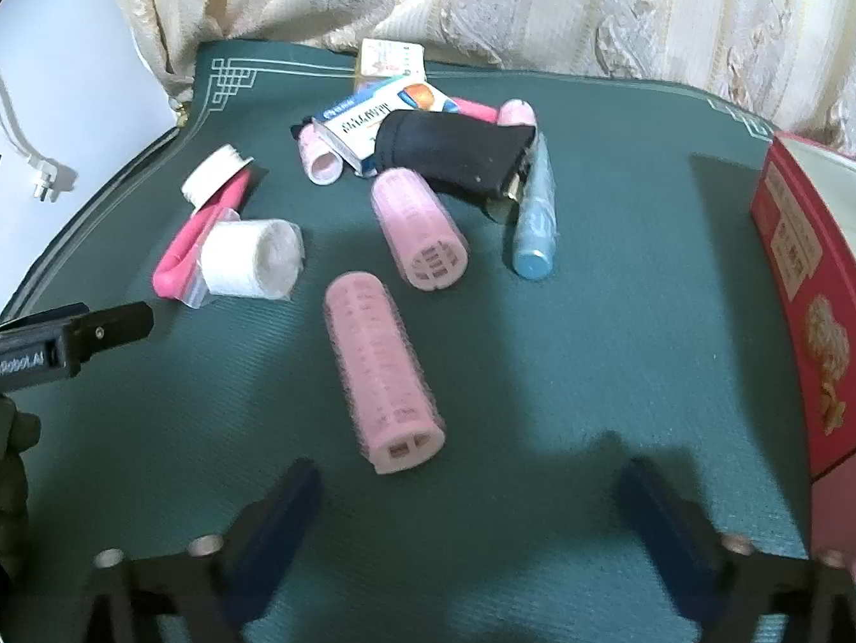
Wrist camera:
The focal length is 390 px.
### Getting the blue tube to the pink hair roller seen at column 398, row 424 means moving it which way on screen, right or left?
Left.

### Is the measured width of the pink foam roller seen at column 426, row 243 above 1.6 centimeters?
Yes.

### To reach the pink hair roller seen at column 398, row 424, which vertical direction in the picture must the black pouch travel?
Down.

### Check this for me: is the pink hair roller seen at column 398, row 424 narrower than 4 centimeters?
Yes.

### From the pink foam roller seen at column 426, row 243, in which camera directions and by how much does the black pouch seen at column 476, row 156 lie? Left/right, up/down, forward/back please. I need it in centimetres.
2.0 centimeters right, 5.4 centimeters up, 2.9 centimeters forward.

